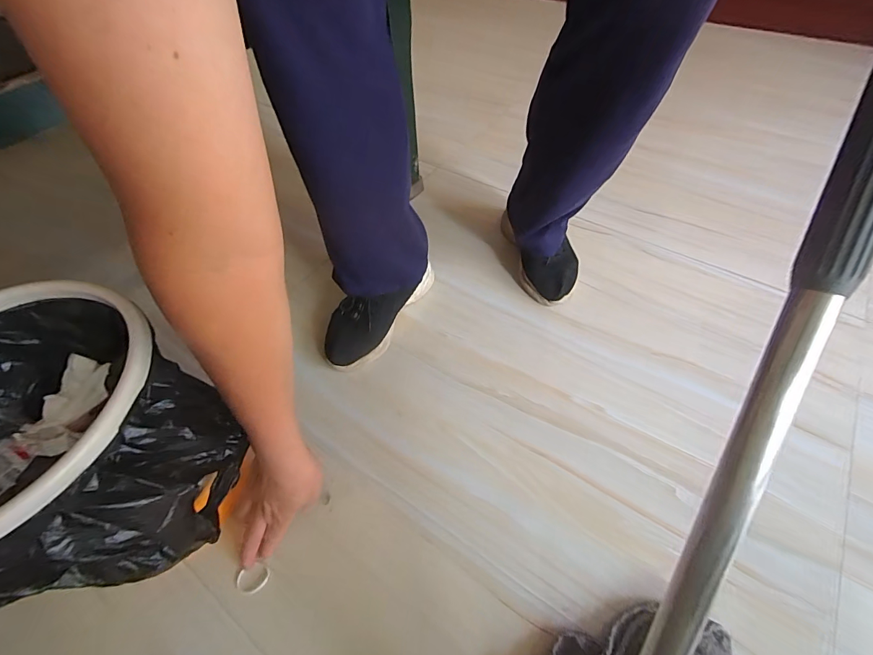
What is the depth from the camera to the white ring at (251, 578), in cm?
42.2
